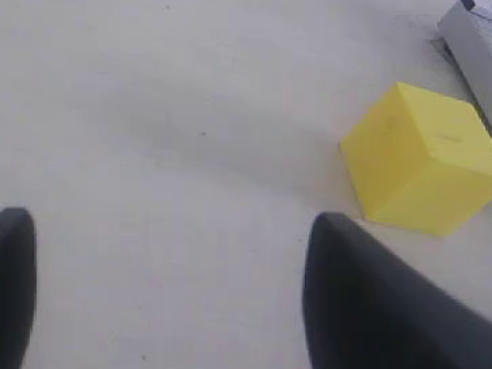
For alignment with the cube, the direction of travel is right.
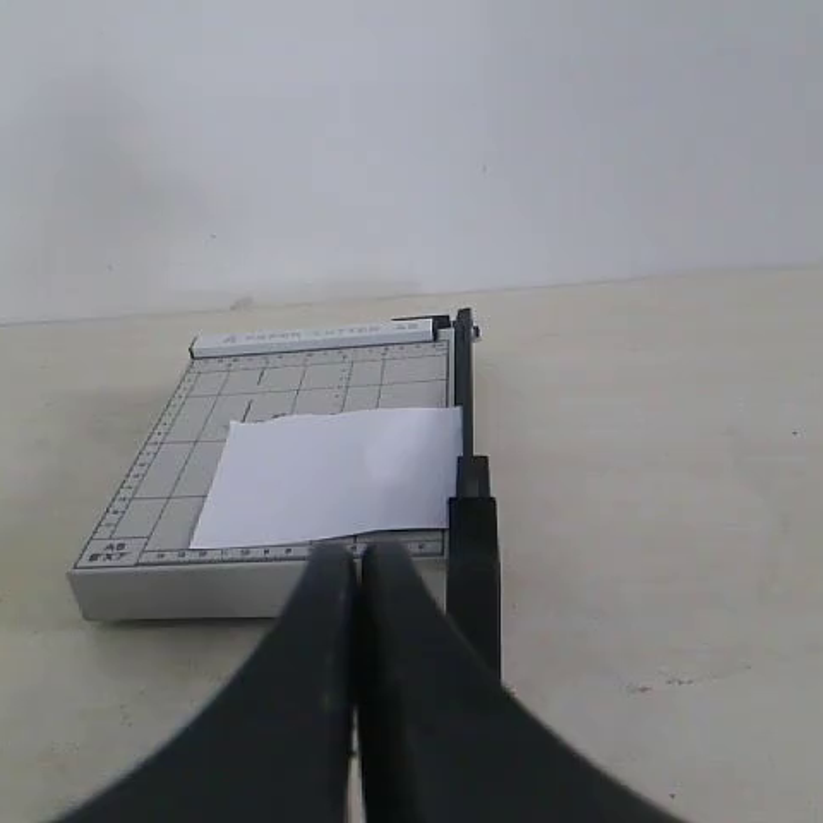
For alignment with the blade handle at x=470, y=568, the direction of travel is right.
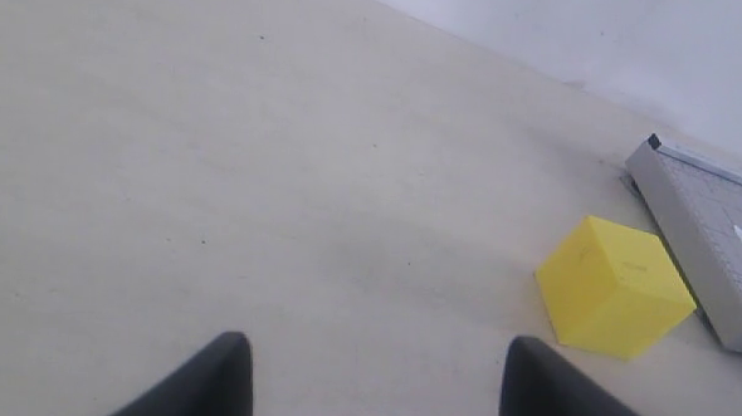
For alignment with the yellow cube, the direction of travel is right.
